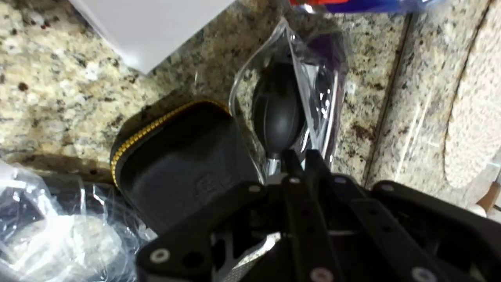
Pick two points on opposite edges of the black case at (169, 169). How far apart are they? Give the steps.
Real size ≈ 9.8 cm
Endpoints: (123, 195), (239, 132)
Size in the image = √((239 − 123)² + (195 − 132)²) = 132 px
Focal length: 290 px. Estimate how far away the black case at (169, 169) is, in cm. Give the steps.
Distance = focal length × real size / size in the image = 290 × 9.8 / 132 = 21.5 cm
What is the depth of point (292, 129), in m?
0.266
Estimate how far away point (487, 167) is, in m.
0.540
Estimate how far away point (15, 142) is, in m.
0.184
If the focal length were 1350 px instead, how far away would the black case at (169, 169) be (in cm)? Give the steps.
Distance = focal length × real size / size in the image = 1350 × 9.8 / 132 = 100.2 cm
